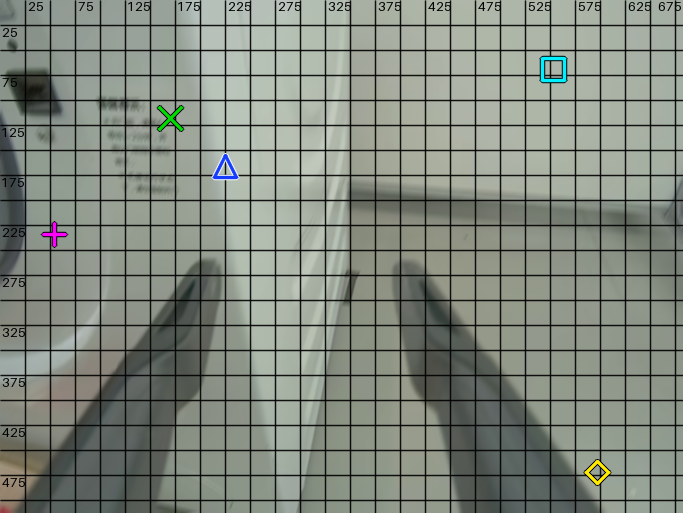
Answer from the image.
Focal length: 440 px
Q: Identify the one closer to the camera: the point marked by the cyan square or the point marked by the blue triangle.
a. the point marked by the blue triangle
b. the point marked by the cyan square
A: a.
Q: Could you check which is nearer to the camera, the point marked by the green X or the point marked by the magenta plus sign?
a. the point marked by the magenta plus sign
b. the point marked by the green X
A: b.
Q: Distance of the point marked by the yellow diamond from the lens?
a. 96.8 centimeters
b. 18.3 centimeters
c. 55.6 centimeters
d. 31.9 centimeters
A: c.
